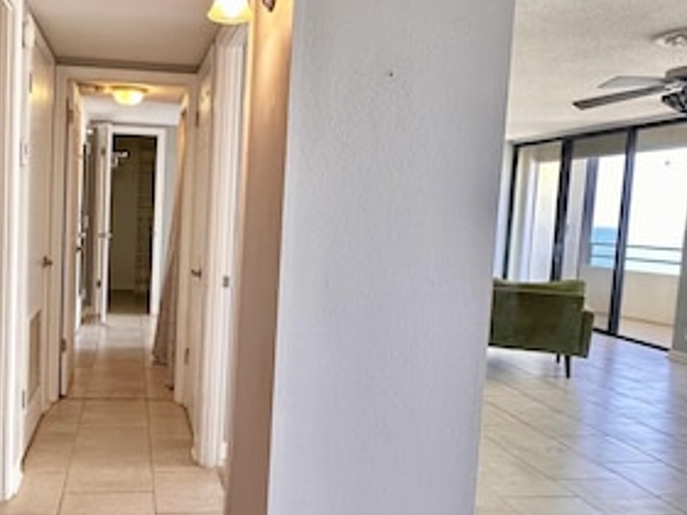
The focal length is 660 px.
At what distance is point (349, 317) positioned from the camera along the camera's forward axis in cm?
177

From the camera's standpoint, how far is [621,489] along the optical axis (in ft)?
10.7

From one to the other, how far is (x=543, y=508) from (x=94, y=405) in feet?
8.15

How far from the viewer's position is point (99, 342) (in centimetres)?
556

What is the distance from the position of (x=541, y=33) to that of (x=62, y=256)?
2.95 m

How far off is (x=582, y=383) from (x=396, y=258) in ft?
10.5

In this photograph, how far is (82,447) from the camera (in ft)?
10.5

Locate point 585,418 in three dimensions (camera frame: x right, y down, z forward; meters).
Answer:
(1.25, 0.88, 4.04)

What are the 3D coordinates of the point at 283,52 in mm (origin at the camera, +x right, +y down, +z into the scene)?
(-174, -542, 1748)

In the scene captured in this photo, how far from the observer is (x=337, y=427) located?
70.3 inches

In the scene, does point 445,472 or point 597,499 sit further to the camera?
point 597,499

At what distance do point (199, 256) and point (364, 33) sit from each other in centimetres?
213

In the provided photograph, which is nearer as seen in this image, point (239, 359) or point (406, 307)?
point (406, 307)

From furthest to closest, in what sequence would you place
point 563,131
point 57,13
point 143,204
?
point 143,204, point 563,131, point 57,13

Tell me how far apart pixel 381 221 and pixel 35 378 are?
8.07ft

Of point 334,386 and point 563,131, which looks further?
point 563,131

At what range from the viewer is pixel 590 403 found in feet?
14.1

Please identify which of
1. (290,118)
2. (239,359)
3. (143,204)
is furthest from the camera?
(143,204)

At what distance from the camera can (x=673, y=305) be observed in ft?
19.3

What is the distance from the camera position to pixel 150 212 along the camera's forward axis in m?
8.28

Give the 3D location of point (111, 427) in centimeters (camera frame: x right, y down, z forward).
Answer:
(-132, 96, 353)

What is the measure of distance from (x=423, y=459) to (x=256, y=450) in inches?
17.9

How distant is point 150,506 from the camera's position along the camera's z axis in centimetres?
268
